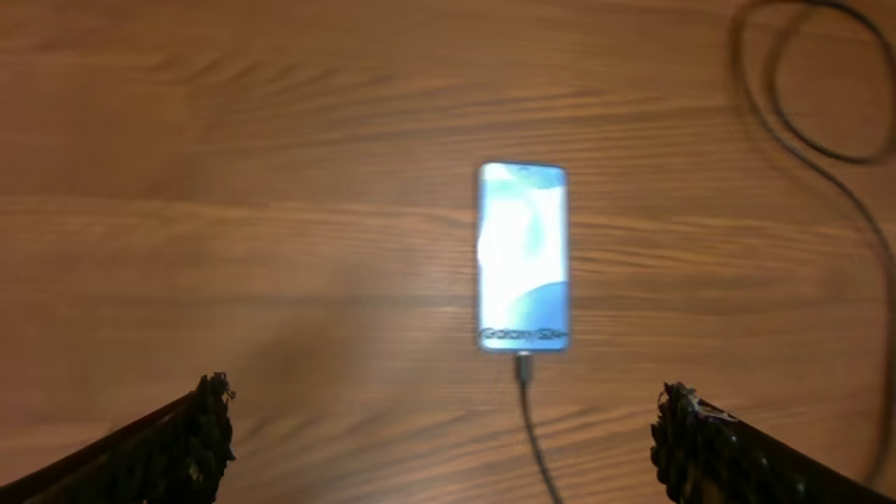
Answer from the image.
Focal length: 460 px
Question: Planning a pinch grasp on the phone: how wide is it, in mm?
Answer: Approximately 76 millimeters.

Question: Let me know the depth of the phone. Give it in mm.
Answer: Looks like 382 millimeters.

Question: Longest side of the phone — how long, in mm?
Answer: Maybe 156 millimeters.

